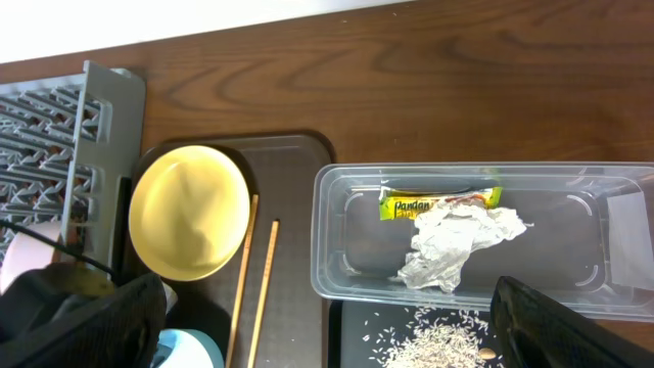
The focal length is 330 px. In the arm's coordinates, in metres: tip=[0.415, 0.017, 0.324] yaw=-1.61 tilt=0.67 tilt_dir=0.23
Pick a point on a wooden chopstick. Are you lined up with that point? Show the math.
Wooden chopstick: pixel (276, 223)
Where the gripper would land, going straight down: (380, 267)
Error right in the picture ≈ -0.136 m
Error up in the picture ≈ 0.056 m
Picture right, in the arm's axes = (cos(yaw), sin(yaw)) = (cos(-1.61), sin(-1.61)) = (-0.039, -0.999)
Picture up, in the arm's axes = (-sin(yaw), cos(yaw)) = (0.999, -0.039)
Move = error right × picture right + error up × picture up = -0.136 × (-0.039, -0.999) + 0.056 × (0.999, -0.039) = (0.061, 0.134) m
Goal = tip + move = (0.415, 0.017) + (0.061, 0.134) = (0.476, 0.151) m
Length of the move = √(0.061² + 0.134²) = 0.147 m
Lined up (within 0.02 m)? 0.147 ≥ 0.02, so no
